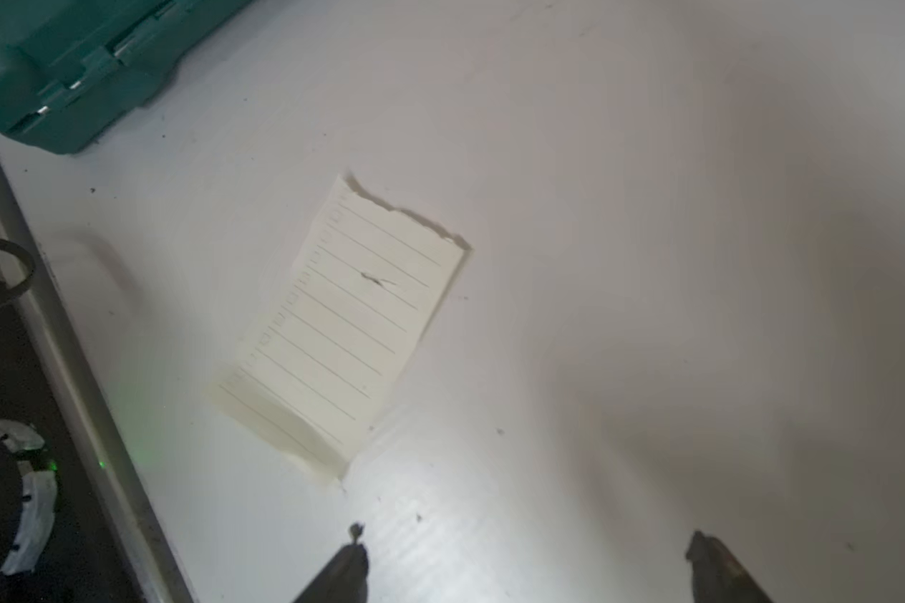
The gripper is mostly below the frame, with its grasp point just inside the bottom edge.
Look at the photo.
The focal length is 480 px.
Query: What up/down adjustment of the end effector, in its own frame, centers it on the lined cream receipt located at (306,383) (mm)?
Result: down 33
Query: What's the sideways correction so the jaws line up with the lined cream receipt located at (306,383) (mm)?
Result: left 92
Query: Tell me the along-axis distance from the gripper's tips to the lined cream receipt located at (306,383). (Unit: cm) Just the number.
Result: 10.4
